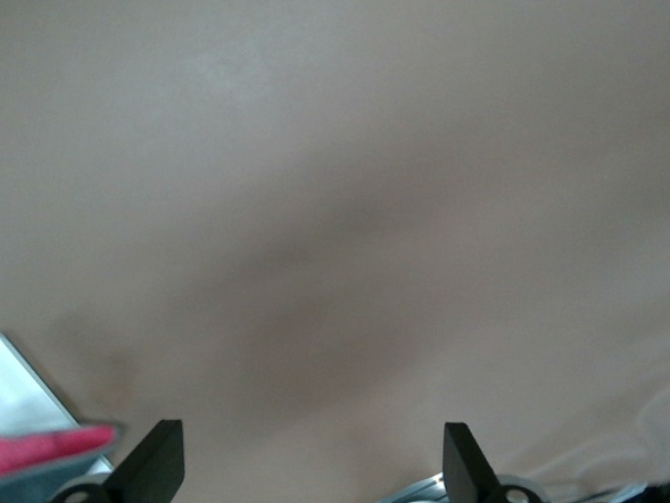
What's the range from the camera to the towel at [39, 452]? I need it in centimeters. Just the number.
48.6
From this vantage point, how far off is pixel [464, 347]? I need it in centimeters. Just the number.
62.5
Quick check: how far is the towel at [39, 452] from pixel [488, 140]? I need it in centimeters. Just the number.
63.1
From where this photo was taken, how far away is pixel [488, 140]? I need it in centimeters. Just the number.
53.9
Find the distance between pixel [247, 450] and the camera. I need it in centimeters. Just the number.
62.2
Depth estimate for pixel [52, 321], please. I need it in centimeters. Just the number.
52.6
